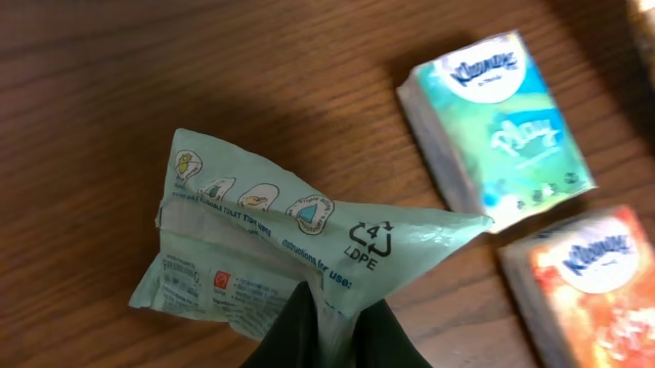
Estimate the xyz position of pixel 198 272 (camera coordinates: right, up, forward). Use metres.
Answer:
(-0.041, -0.027, 0.101)

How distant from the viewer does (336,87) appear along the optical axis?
158 mm

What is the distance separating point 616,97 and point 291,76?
16.6 centimetres

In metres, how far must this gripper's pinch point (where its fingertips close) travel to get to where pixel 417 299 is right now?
0.07

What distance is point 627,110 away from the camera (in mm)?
168

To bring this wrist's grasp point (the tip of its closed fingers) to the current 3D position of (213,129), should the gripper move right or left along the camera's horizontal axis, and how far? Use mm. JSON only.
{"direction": "left", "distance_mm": 52}

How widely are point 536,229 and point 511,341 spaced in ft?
0.17

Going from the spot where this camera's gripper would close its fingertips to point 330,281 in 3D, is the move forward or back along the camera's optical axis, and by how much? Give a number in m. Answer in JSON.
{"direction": "back", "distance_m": 0.025}

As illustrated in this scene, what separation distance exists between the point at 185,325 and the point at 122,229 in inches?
1.94

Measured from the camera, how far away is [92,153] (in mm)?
146

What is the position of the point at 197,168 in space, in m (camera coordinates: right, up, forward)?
(-0.039, 0.005, 0.097)

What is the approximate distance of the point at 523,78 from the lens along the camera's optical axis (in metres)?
0.14

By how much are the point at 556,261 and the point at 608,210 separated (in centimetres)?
3.6

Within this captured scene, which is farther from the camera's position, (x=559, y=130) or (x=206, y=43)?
(x=206, y=43)

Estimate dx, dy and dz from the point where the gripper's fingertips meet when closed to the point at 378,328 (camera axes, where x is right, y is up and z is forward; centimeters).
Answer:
(1.0, 0.5, -3.0)

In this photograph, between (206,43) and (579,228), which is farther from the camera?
(206,43)

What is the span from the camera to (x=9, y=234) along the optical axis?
0.14 meters

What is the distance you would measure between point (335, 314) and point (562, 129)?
0.12 metres

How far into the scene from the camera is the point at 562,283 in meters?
0.12

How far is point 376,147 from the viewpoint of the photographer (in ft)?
0.51

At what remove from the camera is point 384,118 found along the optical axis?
0.16m

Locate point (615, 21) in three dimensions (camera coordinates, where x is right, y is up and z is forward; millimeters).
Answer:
(152, 87, 175)

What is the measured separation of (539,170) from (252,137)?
12.0 cm

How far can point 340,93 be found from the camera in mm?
158

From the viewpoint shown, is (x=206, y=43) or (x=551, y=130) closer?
(x=551, y=130)
